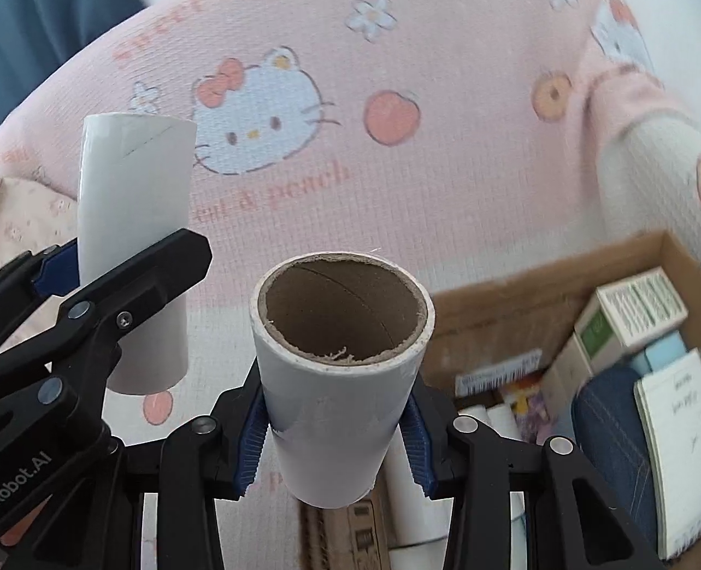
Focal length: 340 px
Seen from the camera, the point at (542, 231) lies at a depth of 34.3 centimeters.
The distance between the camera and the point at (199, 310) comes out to 42.6 centimeters.
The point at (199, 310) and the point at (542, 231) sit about 45.0 centimeters from each other.
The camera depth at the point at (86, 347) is 6.4 centimeters.
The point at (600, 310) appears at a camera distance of 16.0 centimeters.
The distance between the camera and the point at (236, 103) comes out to 33.5 centimeters.
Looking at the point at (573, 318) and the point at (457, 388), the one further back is the point at (457, 388).
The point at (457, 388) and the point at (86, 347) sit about 24.4 centimeters from each other.
